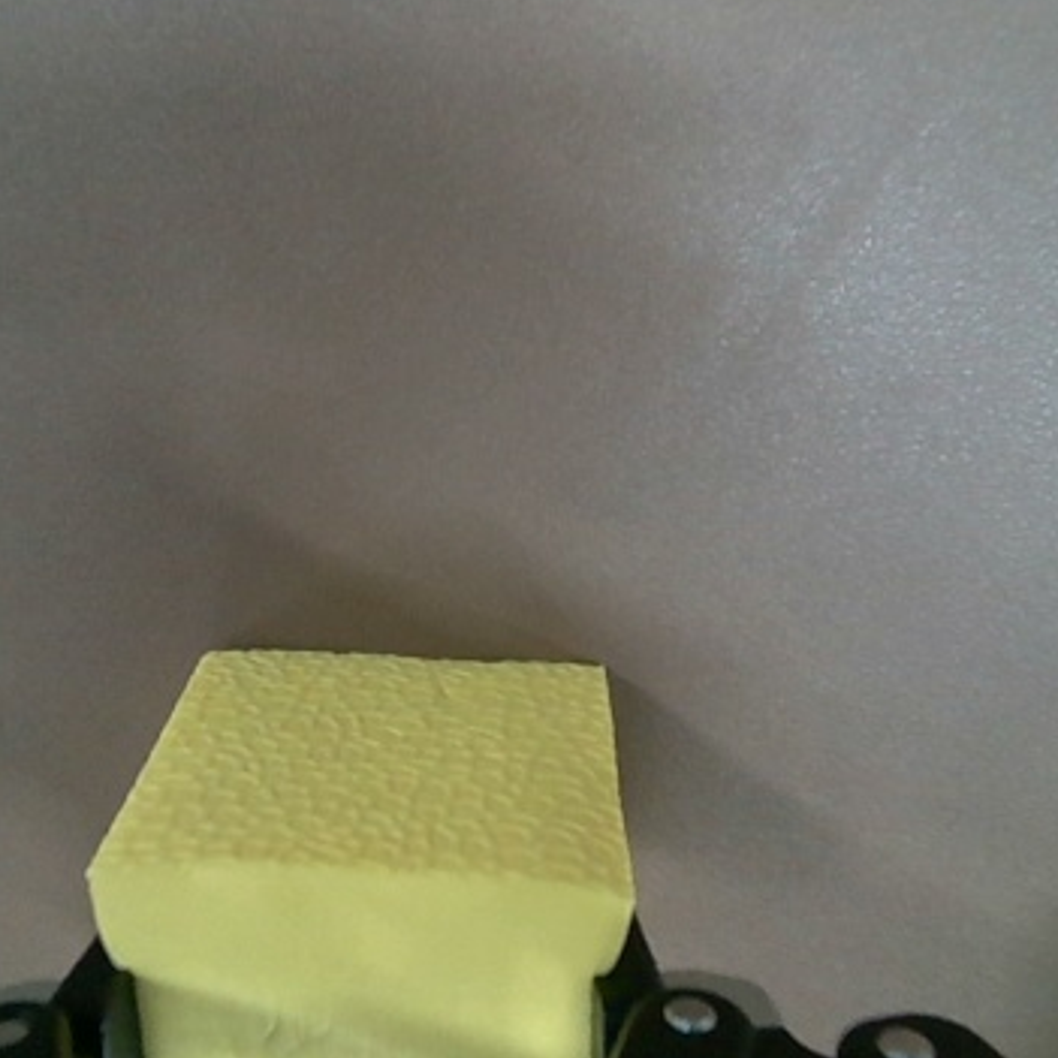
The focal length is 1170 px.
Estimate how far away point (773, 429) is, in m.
0.163
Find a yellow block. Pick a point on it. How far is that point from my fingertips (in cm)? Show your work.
Where the fingertips would meet: pixel (379, 911), depth ≈ 16.4 cm
Yellow block: pixel (360, 881), depth ≈ 12.2 cm
Ahead = object depth - fingertip depth = 12.2 - 16.4 = -4.2 cm
Right of the fingertips ≈ 0.1 cm
Down from the fingertips ≈ -1.8 cm
Straight-line distance = sqrt(ahead^2 + right^2 + down^2) = sqrt((-4.2)^2 + 0.1^2 + (-1.8)^2) = 4.6 cm
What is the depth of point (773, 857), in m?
0.180
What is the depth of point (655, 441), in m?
0.165
